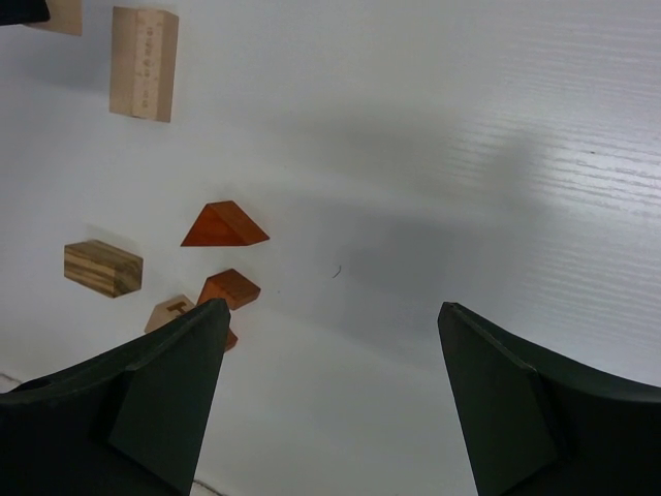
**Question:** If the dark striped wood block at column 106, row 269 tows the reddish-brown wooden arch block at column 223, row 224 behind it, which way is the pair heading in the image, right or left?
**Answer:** left

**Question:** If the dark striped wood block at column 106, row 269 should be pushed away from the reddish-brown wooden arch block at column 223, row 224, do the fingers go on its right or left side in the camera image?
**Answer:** right

